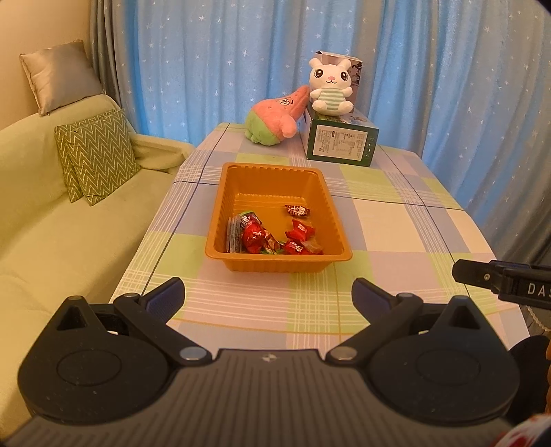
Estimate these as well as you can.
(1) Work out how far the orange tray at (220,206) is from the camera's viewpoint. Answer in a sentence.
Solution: That's 42.7 cm.
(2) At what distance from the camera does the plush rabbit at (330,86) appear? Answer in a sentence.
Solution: The camera is 63.9 cm from the plush rabbit at (330,86).
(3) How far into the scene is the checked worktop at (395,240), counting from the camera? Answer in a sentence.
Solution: It's roughly 49.4 cm from the lens.
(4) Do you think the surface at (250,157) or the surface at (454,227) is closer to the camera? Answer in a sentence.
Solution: It's the surface at (454,227).
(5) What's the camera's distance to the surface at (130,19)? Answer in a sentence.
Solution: It's roughly 92.2 cm from the lens.
